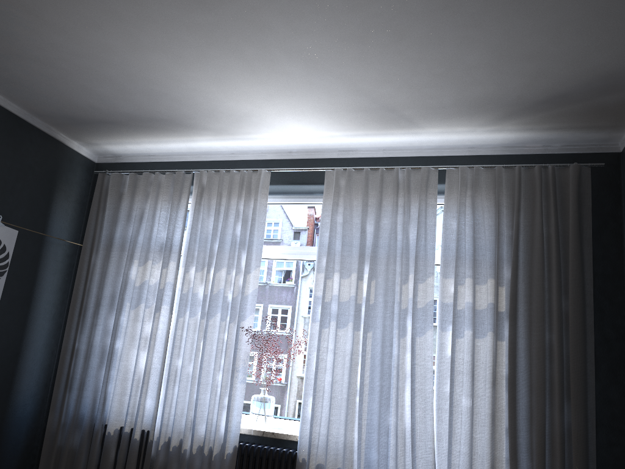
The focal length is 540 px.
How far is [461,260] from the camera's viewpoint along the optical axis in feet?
11.9

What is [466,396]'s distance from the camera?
3.45 meters

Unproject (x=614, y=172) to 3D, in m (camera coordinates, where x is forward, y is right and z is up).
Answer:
(3.71, 2.07, 0.48)

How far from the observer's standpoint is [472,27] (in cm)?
268

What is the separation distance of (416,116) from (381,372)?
173 centimetres

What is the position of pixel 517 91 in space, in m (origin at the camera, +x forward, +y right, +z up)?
(3.20, 1.22, 0.90)

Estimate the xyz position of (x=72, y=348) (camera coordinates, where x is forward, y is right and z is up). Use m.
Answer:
(4.33, -1.92, -0.84)

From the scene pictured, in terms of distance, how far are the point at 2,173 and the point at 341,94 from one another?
8.43 ft

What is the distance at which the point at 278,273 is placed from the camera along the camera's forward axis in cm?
443

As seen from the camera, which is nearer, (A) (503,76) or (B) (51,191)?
(A) (503,76)

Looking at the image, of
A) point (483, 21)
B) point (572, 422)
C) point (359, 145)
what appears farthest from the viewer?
point (359, 145)

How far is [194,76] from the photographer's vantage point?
3.39m

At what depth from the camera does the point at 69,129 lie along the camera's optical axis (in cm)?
440

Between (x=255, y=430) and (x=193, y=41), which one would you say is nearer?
(x=193, y=41)

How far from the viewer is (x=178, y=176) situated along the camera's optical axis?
4428 millimetres

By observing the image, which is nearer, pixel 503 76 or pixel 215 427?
pixel 503 76

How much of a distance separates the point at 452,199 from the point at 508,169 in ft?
1.40

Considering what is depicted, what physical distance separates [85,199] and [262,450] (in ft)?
8.90

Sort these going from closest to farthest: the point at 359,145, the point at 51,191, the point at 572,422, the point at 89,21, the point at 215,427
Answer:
the point at 89,21 < the point at 572,422 < the point at 215,427 < the point at 359,145 < the point at 51,191

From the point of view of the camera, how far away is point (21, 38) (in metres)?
3.16

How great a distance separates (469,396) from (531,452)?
472 mm

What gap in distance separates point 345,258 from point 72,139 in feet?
8.50

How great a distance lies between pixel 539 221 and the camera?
140 inches
